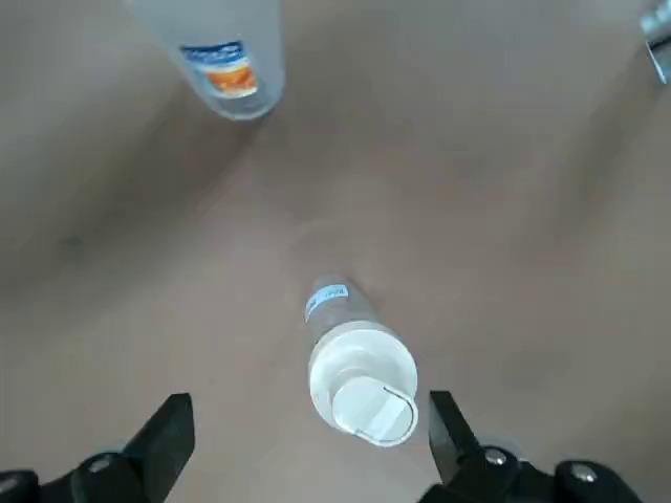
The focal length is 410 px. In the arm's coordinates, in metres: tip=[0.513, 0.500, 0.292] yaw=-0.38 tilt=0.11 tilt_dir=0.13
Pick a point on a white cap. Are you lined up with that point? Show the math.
White cap: at (363, 395)
Where the gripper would land: (305, 287)
Error right in the image ≈ 0.023 m
Error up in the image ≈ -0.014 m
Image right, in the arm's axes = (cos(yaw), sin(yaw)) = (cos(-0.38), sin(-0.38)) = (0.929, -0.371)
Image up, in the arm's axes = (-sin(yaw), cos(yaw)) = (0.371, 0.929)
Move = error right · image right + error up · image up = 0.023 · (0.929, -0.371) + (-0.014) · (0.371, 0.929) = (0.016, -0.022) m
Target = tip + move = (0.513, 0.500) + (0.016, -0.022) = (0.529, 0.478) m
Distance to move = √(0.016² + (-0.022)²) = 0.027 m
Lined up (within 0.02 m)? 0.027 ≥ 0.02, so no
